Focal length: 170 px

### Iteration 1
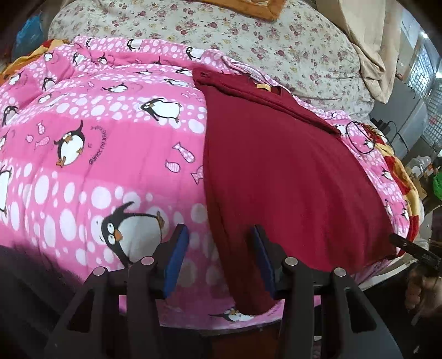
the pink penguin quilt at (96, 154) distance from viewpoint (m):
0.12

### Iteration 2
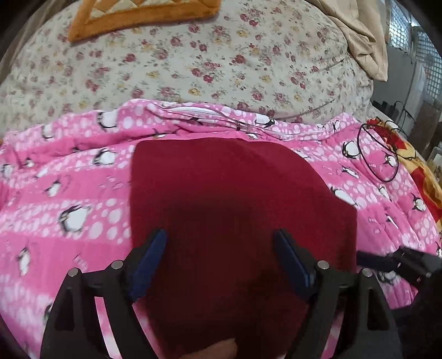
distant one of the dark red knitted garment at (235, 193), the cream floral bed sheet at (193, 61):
cream floral bed sheet
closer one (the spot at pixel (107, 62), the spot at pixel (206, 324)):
spot at pixel (206, 324)
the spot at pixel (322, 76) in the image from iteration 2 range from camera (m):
0.37
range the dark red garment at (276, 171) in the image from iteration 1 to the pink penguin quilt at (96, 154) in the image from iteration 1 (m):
0.17
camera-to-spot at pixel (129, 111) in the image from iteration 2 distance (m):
0.25
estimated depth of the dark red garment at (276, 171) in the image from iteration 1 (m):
0.16
